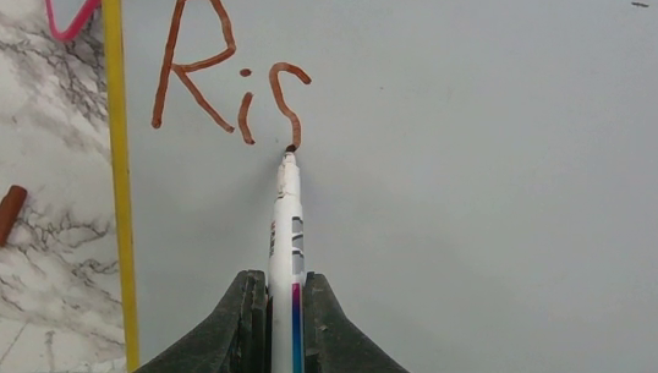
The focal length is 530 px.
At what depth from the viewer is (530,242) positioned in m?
0.223

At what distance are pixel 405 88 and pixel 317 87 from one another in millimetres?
31

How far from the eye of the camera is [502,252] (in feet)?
0.738

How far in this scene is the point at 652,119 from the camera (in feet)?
0.658

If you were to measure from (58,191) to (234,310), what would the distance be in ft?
0.979

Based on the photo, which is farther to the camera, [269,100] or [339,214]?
[339,214]

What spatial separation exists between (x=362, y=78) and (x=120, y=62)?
84 millimetres

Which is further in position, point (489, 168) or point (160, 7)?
point (489, 168)

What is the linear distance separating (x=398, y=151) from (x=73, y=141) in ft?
0.884

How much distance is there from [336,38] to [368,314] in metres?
0.123

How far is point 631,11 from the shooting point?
0.182m

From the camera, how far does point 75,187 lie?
35.7 centimetres

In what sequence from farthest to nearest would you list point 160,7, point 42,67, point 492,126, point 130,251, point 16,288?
point 42,67, point 16,288, point 130,251, point 492,126, point 160,7

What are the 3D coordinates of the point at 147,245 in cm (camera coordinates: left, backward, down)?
(7.6, -21.9, 2.5)

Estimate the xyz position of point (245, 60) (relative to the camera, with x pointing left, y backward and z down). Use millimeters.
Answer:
(29, -184, -43)

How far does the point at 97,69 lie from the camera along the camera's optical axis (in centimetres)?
40.2

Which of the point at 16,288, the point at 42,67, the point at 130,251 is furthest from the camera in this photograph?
the point at 42,67

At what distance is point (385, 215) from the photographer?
0.704 ft

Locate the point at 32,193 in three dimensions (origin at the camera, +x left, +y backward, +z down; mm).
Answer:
(201, -350, 5)

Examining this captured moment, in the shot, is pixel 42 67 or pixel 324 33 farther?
pixel 42 67

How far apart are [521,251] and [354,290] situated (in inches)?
2.86

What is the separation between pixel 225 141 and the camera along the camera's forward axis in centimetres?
19.8

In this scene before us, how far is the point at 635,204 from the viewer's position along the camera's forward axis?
0.218m
